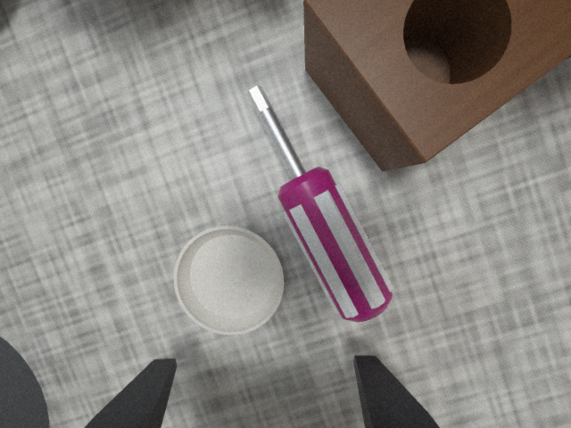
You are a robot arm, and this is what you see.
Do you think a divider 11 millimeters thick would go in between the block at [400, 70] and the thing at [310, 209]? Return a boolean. true
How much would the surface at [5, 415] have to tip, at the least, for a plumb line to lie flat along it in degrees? 0
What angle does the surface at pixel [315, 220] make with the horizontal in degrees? 10
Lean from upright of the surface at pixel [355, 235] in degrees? 36
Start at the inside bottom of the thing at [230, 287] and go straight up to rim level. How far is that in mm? 7
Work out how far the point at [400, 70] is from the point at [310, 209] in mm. 55
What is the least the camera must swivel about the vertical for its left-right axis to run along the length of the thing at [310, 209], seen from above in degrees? 62
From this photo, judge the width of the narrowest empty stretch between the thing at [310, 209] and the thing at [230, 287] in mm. 12
